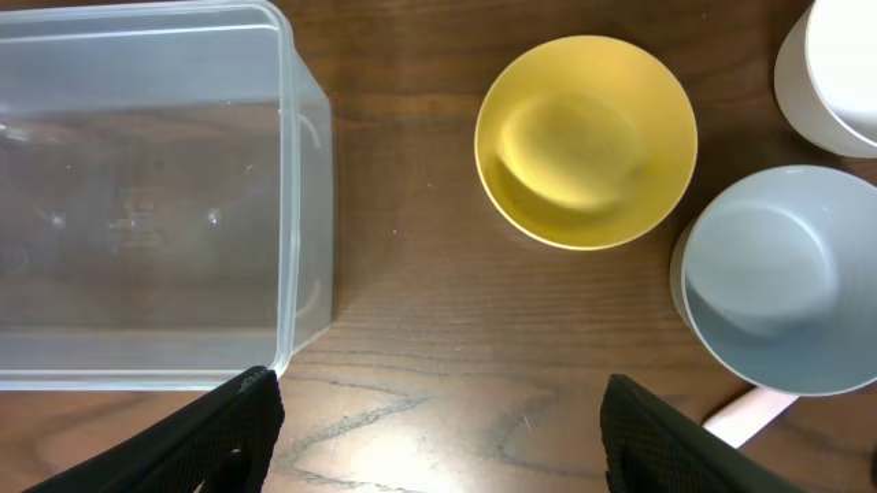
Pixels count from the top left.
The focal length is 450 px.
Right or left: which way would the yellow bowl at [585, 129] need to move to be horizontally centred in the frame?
left
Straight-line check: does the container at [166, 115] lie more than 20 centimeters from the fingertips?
Yep
